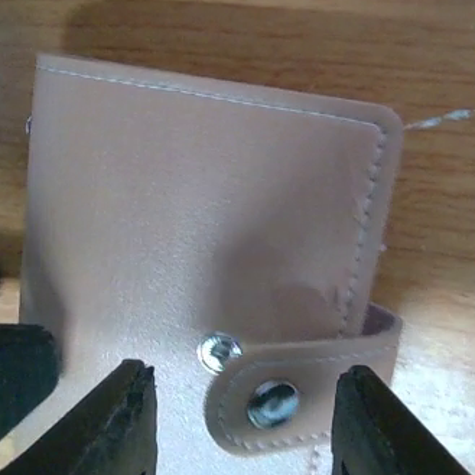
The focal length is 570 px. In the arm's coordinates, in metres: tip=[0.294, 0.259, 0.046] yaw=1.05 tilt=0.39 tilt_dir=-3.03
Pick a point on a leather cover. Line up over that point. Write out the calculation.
Leather cover: pixel (199, 205)
Going straight down, the gripper lands at: (251, 385)
Error right in the picture ≈ -0.014 m
Error up in the picture ≈ 0.028 m
Picture right, in the arm's axes = (cos(yaw), sin(yaw)) = (cos(1.05), sin(1.05)) = (0.498, 0.867)
Picture up, in the arm's axes = (-sin(yaw), cos(yaw)) = (-0.867, 0.498)
Move = error right * picture right + error up * picture up = -0.014 * (0.498, 0.867) + 0.028 * (-0.867, 0.498) = (-0.031, 0.002) m
Goal = tip + move = (0.294, 0.259) + (-0.031, 0.002) = (0.263, 0.261) m
Distance to move = sqrt((-0.031)^2 + 0.002^2) = 0.031 m
Already lined up (within 0.02 m)? 0.031 >= 0.02, so no
